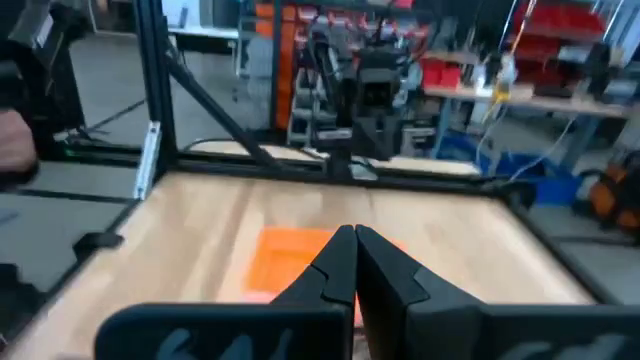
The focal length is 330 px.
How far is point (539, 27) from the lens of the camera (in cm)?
322.1

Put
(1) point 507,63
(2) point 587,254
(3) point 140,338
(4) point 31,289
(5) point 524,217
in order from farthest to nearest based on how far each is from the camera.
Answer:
(1) point 507,63, (2) point 587,254, (5) point 524,217, (4) point 31,289, (3) point 140,338

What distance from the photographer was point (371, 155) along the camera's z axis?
43.8 centimetres

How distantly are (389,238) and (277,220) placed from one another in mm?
192

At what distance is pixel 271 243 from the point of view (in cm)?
47.9

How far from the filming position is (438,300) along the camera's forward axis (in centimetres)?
5.9

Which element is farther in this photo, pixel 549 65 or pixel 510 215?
pixel 549 65

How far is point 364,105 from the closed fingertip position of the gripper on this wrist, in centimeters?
38.7

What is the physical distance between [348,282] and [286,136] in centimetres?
229.9

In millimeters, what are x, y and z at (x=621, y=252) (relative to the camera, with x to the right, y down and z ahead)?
(1762, 417, 1888)

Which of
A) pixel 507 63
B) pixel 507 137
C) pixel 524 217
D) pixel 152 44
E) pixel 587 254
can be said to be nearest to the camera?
pixel 152 44

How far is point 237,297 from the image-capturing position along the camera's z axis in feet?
1.339

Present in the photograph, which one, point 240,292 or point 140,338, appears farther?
point 240,292

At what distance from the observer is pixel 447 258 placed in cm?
51.5

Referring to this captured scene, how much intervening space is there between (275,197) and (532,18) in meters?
3.789

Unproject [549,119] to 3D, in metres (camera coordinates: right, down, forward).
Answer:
(2.632, -0.714, 3.710)

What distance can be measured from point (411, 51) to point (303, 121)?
2.600 feet

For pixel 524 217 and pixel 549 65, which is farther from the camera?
pixel 549 65

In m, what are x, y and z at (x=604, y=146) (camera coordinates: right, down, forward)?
(2.726, -0.336, 3.092)

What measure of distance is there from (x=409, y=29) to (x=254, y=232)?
5.852 feet

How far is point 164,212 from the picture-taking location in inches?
21.33

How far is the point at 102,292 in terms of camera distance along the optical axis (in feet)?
1.281

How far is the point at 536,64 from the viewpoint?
3.393 metres

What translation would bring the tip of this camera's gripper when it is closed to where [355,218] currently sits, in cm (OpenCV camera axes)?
(5.1, 4.8, 47.6)

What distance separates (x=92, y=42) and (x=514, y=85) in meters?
4.792

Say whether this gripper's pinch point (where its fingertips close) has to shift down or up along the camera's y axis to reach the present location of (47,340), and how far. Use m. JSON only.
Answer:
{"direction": "down", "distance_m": 0.146}

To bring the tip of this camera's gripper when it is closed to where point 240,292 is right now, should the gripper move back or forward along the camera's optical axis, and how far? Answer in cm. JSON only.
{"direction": "forward", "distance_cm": 30.6}
